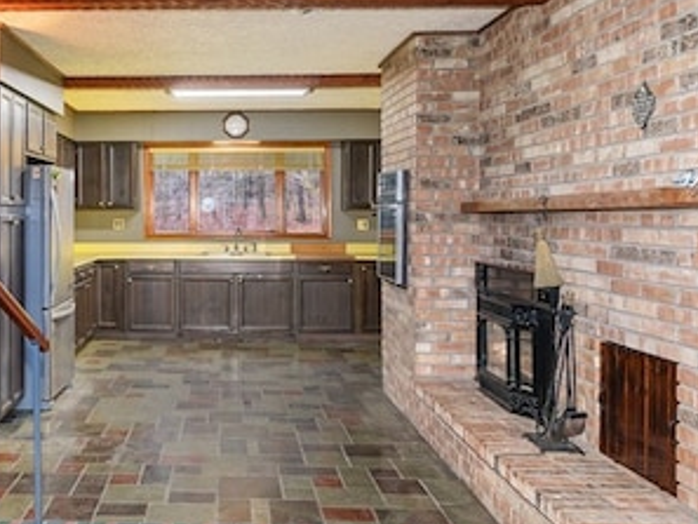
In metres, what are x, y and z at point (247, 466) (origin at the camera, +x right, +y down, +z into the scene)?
(-0.58, 1.12, 3.92)

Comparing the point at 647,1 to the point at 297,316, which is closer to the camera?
the point at 647,1

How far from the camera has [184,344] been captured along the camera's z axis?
7217mm

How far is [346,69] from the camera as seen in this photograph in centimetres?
588

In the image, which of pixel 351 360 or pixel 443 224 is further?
pixel 351 360

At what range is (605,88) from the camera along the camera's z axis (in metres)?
3.38

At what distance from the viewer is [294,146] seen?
7.94m

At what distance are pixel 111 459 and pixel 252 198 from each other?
15.2ft

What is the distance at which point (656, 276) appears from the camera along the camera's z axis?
3054 mm

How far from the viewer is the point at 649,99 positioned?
3.06m

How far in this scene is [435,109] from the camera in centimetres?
475

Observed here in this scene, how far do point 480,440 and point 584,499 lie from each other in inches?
27.3

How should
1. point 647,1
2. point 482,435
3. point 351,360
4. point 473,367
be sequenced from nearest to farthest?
point 647,1 < point 482,435 < point 473,367 < point 351,360

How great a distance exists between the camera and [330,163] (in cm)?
814

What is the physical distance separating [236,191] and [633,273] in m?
5.49

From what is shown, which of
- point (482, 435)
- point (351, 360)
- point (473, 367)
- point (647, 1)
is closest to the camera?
point (647, 1)

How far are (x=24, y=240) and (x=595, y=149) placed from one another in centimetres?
353

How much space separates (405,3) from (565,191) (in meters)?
1.25

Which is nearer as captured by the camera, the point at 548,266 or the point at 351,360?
the point at 548,266

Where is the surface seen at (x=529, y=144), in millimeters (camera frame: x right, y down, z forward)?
(930, -645, 4098)

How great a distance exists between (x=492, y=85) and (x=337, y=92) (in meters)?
2.65

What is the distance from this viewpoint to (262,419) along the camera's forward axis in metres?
4.81

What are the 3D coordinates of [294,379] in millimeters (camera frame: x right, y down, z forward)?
(-482, 968, 5946)
